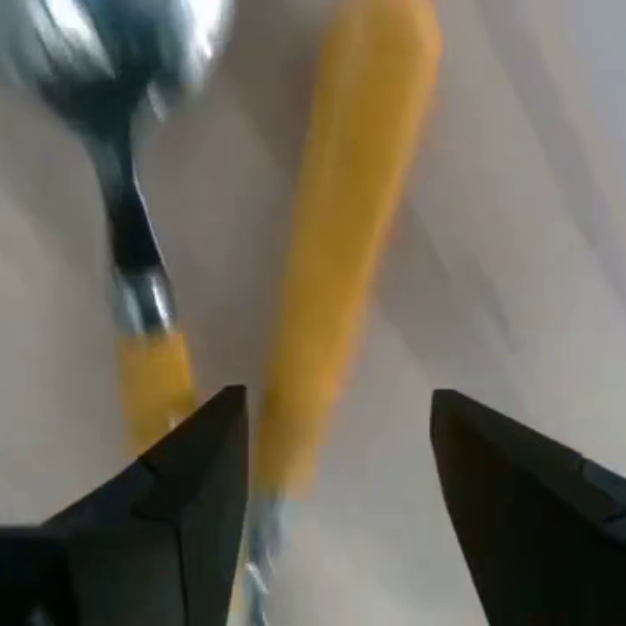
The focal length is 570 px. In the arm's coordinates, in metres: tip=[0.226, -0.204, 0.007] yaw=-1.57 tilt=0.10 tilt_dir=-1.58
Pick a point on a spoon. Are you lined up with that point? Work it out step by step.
Spoon: pixel (110, 58)
Going straight down, the gripper lands at: (345, 379)
Gap right in the image ≈ -0.039 m
Gap up in the image ≈ 0.062 m
Image right, in the arm's axes = (cos(yaw), sin(yaw)) = (cos(-1.57), sin(-1.57)) = (0.001, -1.000)
Image up, in the arm's axes = (-sin(yaw), cos(yaw)) = (1.000, 0.001)
Move = gap right * image right + gap up * image up = -0.039 * (0.001, -1.000) + 0.062 * (1.000, 0.001) = (0.062, 0.039) m
Target = tip + move = (0.226, -0.204) + (0.062, 0.039) = (0.288, -0.165) m
Distance to move = sqrt(0.062^2 + 0.039^2) = 0.073 m
Lined up (within 0.02 m)? 0.073 >= 0.02, so no
